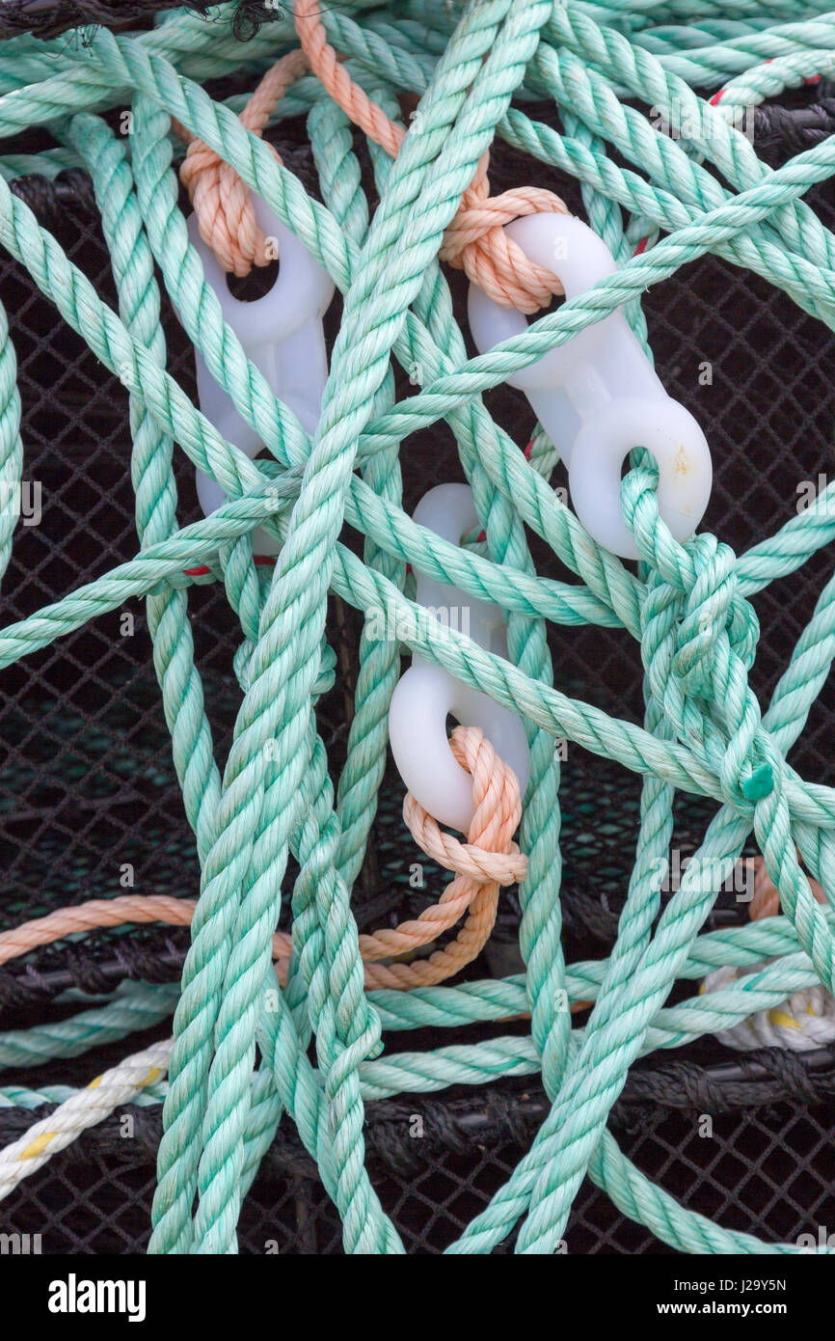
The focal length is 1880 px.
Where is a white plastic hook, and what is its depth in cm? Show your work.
Location: (268, 344)
Edge pixels: (255, 549), (279, 219)
Apparent size = sqrt((279 - 255)^2 + (549 - 219)^2) = 331 px
True size ≈ 9.0 cm
Depth = focal length * true size / apparent size = 1880 * 9.0 / 331 = 51.1 cm
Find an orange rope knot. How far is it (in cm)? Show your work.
Location: (226, 181)
Edge pixels: (220, 264), (289, 52)
Apparent size = sqrt((289 - 220)^2 + (264 - 52)^2) = 223 px
True size ≈ 6.0 cm
Depth = focal length * true size / apparent size = 1880 * 6.0 / 223 = 50.6 cm
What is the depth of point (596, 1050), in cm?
49.2
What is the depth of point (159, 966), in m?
0.529
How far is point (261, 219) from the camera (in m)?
0.510
